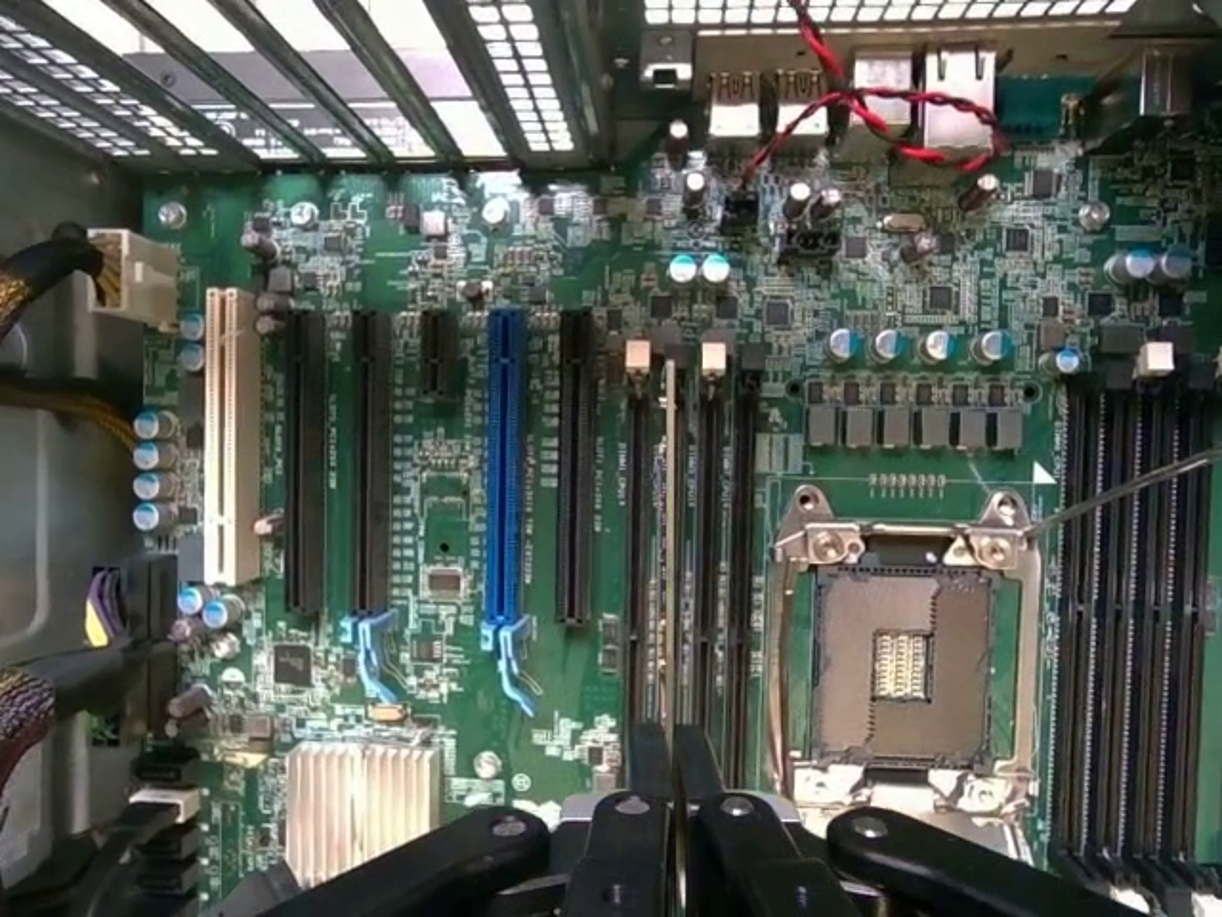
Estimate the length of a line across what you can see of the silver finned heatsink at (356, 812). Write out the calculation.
True size: about 4.5 cm
Edge pixels: (287, 812), (440, 812)
Apparent size = 440 - 287 = 153 px
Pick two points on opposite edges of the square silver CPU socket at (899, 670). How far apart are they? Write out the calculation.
True size: about 6.7 cm
Edge pixels: (802, 668), (1037, 675)
Apparent size = sqrt((1037 - 802)^2 + (675 - 668)^2) = 235 px
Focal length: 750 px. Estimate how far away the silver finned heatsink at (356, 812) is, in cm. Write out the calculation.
Depth = focal length * true size / apparent size = 750 * 4.5 / 153 = 22.1 cm
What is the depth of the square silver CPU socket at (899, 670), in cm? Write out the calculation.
Depth = focal length * true size / apparent size = 750 * 6.7 / 235 = 21.4 cm
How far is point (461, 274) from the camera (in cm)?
22.4
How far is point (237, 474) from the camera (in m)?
0.216
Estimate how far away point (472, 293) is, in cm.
22.2
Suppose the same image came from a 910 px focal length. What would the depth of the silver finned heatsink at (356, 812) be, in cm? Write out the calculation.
Depth = focal length * true size / apparent size = 910 * 4.5 / 153 = 26.8 cm
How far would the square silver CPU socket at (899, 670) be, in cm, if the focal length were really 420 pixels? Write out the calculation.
Depth = focal length * true size / apparent size = 420 * 6.7 / 235 = 12.0 cm
